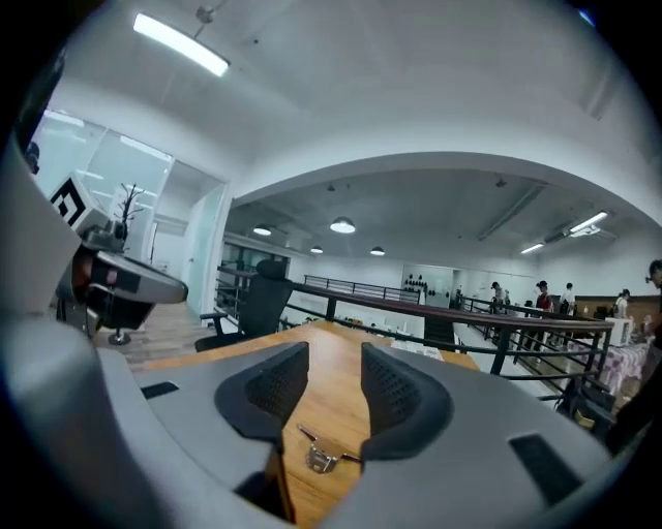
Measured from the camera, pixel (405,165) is 132 cm away.
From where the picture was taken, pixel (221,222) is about 241 cm away.
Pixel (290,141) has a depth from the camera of 207 cm.
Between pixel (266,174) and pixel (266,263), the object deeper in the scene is pixel (266,174).
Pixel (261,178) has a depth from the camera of 223 cm.
